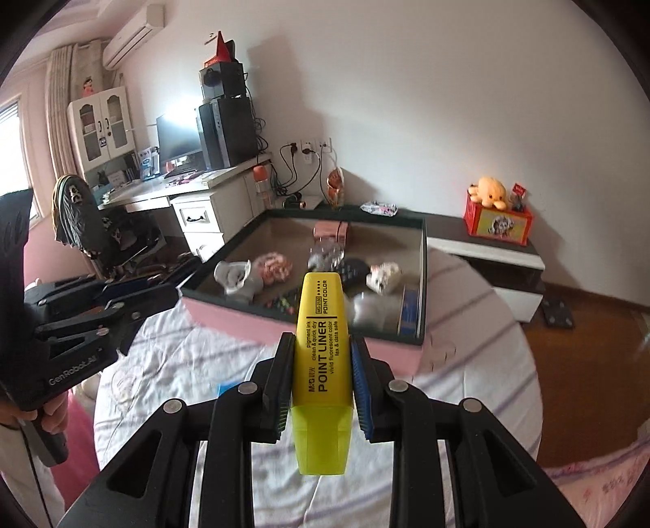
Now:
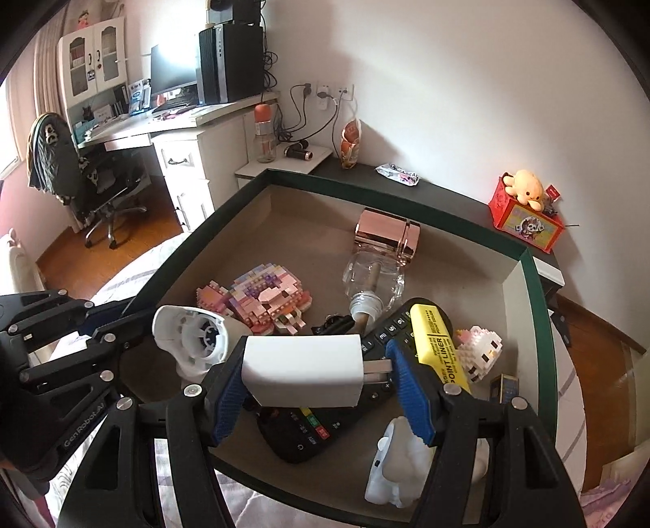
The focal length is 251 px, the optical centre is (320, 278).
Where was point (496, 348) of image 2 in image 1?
[393, 271]
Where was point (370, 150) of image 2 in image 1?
[353, 192]
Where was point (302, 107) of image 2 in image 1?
[292, 163]
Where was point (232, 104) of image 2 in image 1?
[235, 168]
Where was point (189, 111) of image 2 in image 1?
[199, 176]
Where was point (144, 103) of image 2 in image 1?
[154, 170]
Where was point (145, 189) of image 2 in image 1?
[162, 248]
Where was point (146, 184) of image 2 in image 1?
[162, 244]
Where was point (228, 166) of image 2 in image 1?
[237, 220]
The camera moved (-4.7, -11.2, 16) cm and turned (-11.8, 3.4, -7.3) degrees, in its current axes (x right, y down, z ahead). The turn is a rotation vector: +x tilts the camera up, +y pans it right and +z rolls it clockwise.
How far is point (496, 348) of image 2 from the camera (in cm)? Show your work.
Same point in image 1: (393, 271)
Lens distortion: too large to triangulate
Depth ≈ 14.0 cm
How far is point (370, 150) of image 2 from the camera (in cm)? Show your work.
Same point in image 1: (353, 192)
Lens distortion: too large to triangulate
Depth ≈ 102.9 cm
